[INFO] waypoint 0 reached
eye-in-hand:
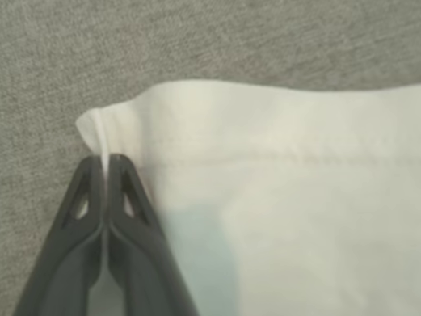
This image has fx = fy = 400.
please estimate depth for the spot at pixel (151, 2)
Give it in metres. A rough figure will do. 0.11 m
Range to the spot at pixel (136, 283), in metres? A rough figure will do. 0.07 m
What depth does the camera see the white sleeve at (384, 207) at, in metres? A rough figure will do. 0.10 m
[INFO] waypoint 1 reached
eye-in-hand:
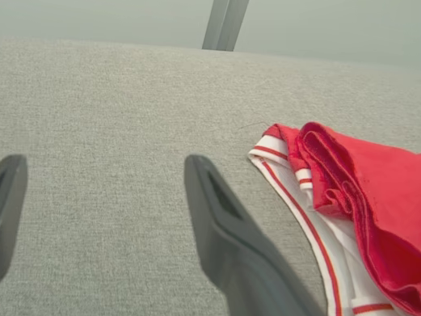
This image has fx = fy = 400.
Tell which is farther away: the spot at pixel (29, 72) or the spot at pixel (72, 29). the spot at pixel (72, 29)
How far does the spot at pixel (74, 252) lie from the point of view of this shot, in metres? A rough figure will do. 0.22 m
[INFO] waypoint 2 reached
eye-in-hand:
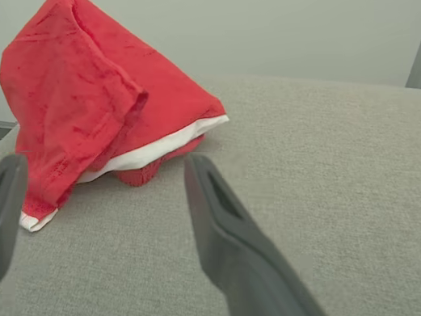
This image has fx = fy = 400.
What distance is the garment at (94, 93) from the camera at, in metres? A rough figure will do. 0.29 m
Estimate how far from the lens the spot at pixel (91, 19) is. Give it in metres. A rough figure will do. 0.31 m
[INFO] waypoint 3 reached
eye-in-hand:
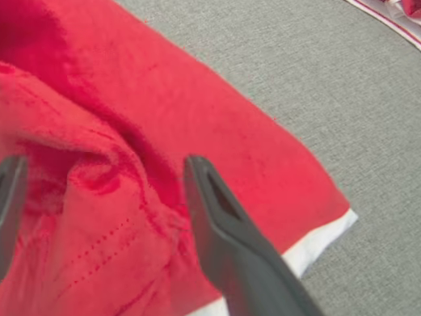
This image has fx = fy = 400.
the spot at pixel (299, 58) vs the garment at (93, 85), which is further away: the spot at pixel (299, 58)
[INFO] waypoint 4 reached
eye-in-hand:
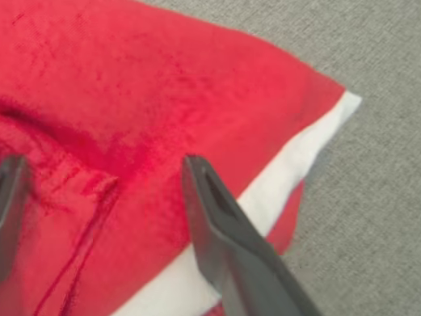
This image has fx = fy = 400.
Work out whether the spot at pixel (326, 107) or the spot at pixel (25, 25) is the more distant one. the spot at pixel (326, 107)
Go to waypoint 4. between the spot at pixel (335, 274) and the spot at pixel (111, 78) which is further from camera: the spot at pixel (335, 274)
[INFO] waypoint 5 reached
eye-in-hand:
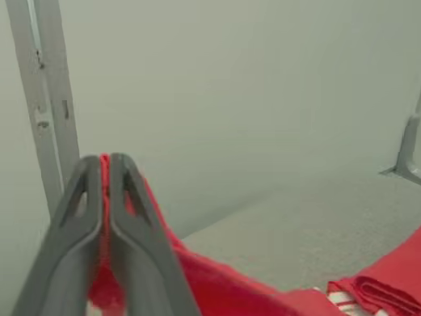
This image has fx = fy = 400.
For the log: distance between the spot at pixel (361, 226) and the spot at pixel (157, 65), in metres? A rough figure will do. 0.34 m
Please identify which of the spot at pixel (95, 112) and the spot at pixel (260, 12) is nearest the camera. the spot at pixel (95, 112)
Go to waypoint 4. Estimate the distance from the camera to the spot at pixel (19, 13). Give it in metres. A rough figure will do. 0.10 m
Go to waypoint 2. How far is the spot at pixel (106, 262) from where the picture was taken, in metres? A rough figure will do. 0.27 m
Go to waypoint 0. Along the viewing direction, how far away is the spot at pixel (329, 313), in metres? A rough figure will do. 0.09 m
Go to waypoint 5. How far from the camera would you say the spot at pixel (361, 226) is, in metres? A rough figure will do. 0.59 m
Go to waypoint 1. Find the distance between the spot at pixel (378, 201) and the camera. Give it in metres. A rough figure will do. 0.28 m
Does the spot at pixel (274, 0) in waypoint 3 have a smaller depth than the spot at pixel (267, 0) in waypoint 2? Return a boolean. true
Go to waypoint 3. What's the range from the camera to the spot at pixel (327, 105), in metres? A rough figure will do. 0.29 m
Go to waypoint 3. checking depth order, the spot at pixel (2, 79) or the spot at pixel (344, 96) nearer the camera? the spot at pixel (2, 79)
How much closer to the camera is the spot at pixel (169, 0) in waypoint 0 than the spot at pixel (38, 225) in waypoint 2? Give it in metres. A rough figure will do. 0.17 m
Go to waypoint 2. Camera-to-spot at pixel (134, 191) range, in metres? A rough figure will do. 0.33 m
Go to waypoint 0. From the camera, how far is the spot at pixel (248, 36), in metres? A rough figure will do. 0.11 m
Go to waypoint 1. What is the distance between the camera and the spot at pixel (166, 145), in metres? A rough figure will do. 0.32 m
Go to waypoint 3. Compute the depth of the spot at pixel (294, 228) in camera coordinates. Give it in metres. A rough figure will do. 0.16 m
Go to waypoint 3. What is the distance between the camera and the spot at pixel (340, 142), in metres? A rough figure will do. 0.28 m
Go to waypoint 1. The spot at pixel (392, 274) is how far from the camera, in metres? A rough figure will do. 0.24 m
